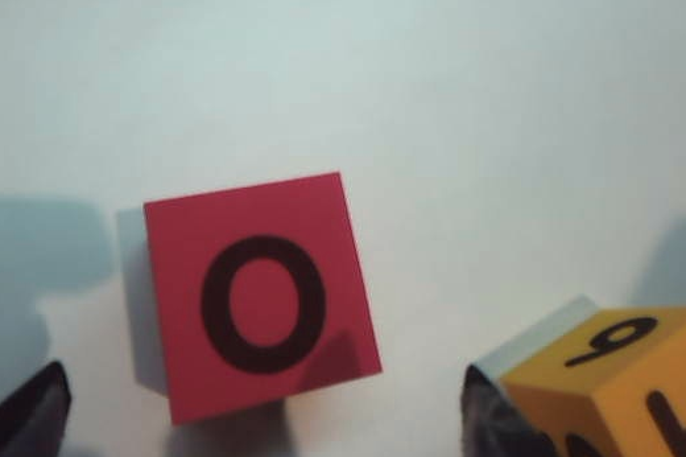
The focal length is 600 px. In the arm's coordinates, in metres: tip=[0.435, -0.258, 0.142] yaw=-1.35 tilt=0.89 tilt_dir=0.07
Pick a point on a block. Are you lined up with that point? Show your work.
Block: pixel (264, 317)
Spot straight below the gripper: (242, 383)
Offset right in the image ~ 0.003 m
Offset up in the image ~ 0.015 m
Image right, in the arm's axes = (cos(yaw), sin(yaw)) = (cos(-1.35), sin(-1.35)) = (0.219, -0.976)
Image up, in the arm's axes = (-sin(yaw), cos(yaw)) = (0.976, 0.219)
Move = offset right * image right + offset up * image up = 0.003 * (0.219, -0.976) + 0.015 * (0.976, 0.219) = (0.015, 0.000) m
New position = tip + move = (0.435, -0.258) + (0.015, 0.000) = (0.450, -0.258) m
Length of the move = sqrt(0.015**2 + 0.000**2) = 0.015 m
Lined up (within 0.02 m)? 0.015 < 0.02, so yes
